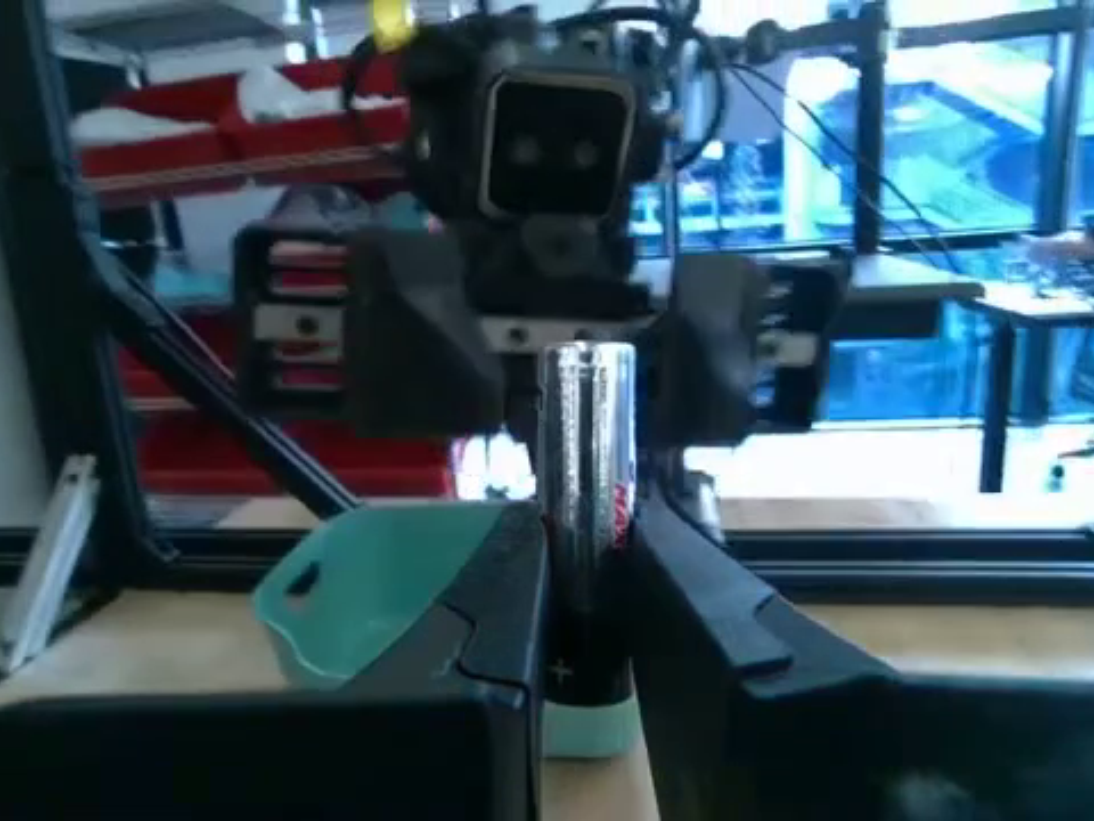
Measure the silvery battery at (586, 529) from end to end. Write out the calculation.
Actual size ≈ 4.9 cm
Edges: (586, 343), (586, 705)
Size in pixels = 705 - 343 = 362 px
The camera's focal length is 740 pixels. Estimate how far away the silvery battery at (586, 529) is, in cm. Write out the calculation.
Depth = focal length * actual size / size in pixels = 740 * 4.9 / 362 = 10.0 cm
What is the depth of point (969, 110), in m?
3.00
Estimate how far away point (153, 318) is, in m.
0.51
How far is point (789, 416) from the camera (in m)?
0.24
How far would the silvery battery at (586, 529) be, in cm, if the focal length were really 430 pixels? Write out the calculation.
Depth = focal length * actual size / size in pixels = 430 * 4.9 / 362 = 5.8 cm
